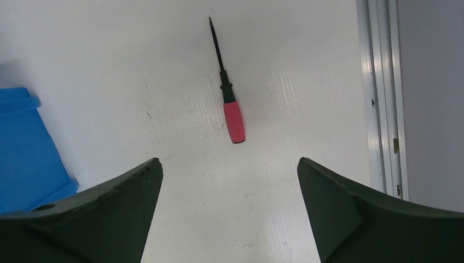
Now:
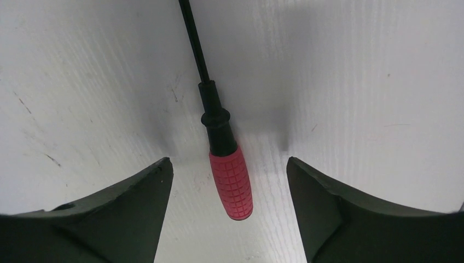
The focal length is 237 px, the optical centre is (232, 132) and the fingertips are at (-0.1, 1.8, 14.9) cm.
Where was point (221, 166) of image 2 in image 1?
[229, 107]
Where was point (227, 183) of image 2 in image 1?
[231, 117]
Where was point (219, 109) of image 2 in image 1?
[228, 83]
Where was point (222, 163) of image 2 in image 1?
[229, 105]
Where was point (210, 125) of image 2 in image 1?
[224, 88]
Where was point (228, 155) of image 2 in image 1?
[232, 102]
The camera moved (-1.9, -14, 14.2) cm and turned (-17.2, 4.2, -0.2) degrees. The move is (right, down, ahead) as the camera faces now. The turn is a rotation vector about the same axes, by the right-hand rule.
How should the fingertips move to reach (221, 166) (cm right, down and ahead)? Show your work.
Match in image 1: (229, 107)
Lens distortion: small
With the camera's turn undone = (229, 107) rotated by (17.2, -4.2, 0.2) degrees = (211, 30)
Parallax in y = 30 − 166 = -136 px
Pixels from centre = 30 − 132 = -102 px
Depth = (focal length × move down − pixels from centre × move ahead) / parallax = (237 × (-14) − (-102) × 14.2) / (-136) = (-3318 − (-1448.4)) / (-136) = -1869.6 / (-136) = 13.7 cm
Right of the camera = (x − centre x) × depth / focal length = (221 − 232) × 13.7 / 237 = -0.6 cm
Down from the camera = (y − centre y) × depth / focal length = (166 − 132) × 13.7 / 237 = 2.0 cm
Offset = (right, down, depth) − fingertips = (-0.6, 2.0, 13.7) − (-0.1, 1.8, 14.9) = (-0.5, 0.2, -1.2) cm
Between the fingers? yes
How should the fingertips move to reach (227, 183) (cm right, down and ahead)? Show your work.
Match in image 1: (231, 117)
Lens distortion: small
With the camera's turn undone = (231, 117) rotated by (17.2, -4.2, 0.2) degrees = (213, 42)
Parallax in y = 42 − 183 = -141 px
Pixels from centre = 42 − 132 = -90 px
Depth = (focal length × move down − pixels from centre × move ahead) / parallax = (237 × (-14) − (-90) × 14.2) / (-141) = (-3318 − (-1278)) / (-141) = -2040 / (-141) = 14.5 cm
Right of the camera = (x − centre x) × depth / focal length = (227 − 232) × 14.5 / 237 = -0.3 cm
Down from the camera = (y − centre y) × depth / focal length = (183 − 132) × 14.5 / 237 = 3.1 cm
Offset = (right, down, depth) − fingertips = (-0.3, 3.1, 14.5) − (-0.1, 1.8, 14.9) = (-0.2, 1.3, -0.4) cm
Between the fingers? yes
